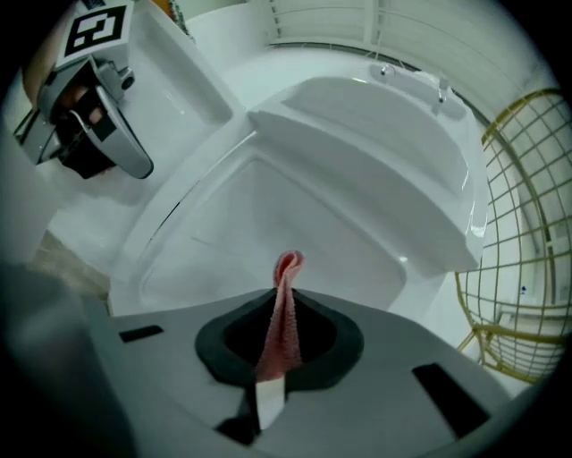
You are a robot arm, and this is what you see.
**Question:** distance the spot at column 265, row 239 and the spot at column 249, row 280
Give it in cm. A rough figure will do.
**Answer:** Looks like 10 cm.

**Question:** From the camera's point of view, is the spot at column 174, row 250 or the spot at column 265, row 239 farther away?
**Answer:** That would be the spot at column 265, row 239.

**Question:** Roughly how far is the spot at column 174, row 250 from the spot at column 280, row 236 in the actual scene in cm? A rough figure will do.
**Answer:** Straight line: 21 cm.

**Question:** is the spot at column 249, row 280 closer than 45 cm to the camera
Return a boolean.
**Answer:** true

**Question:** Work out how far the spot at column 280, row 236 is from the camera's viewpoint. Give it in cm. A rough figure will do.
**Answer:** It's about 30 cm away.

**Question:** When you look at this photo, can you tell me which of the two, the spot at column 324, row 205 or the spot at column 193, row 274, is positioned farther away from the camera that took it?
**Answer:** The spot at column 193, row 274 is more distant.

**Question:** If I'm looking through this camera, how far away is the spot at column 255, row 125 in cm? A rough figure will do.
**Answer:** Looks like 16 cm.

